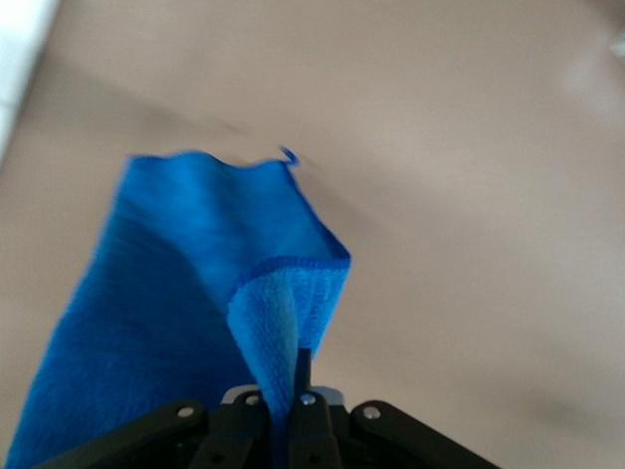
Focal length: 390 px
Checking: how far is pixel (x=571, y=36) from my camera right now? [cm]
44.5 centimeters
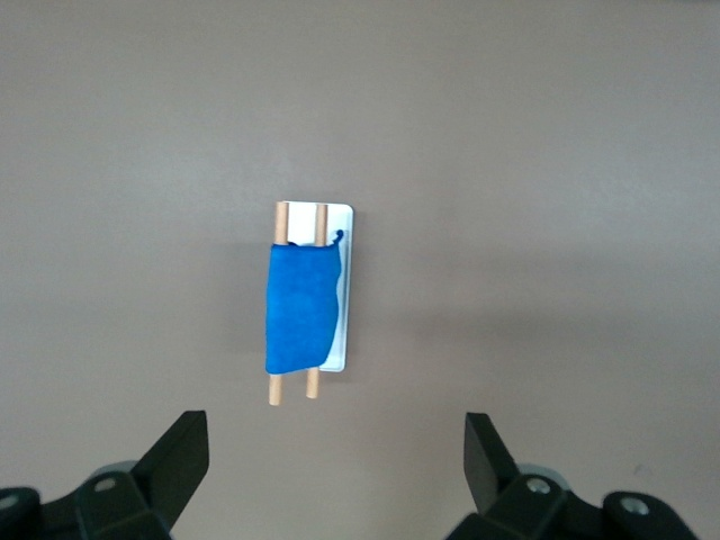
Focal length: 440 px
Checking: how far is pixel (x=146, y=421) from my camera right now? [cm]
66.3 centimeters
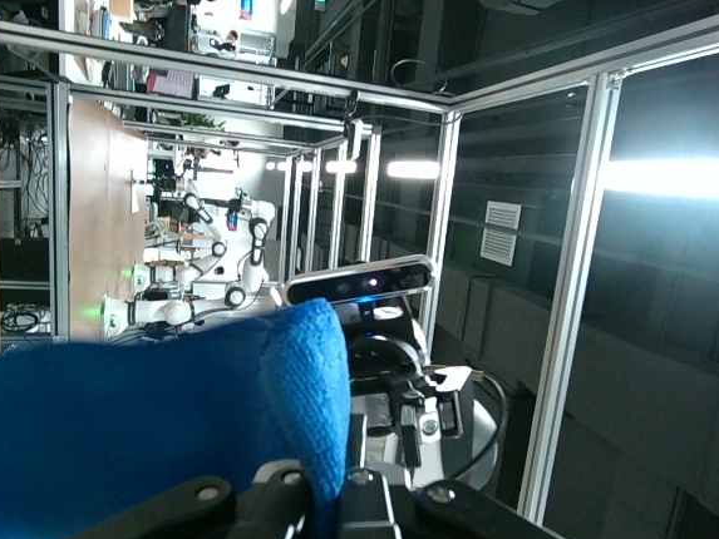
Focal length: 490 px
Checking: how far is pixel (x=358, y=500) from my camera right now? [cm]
11.0 centimeters
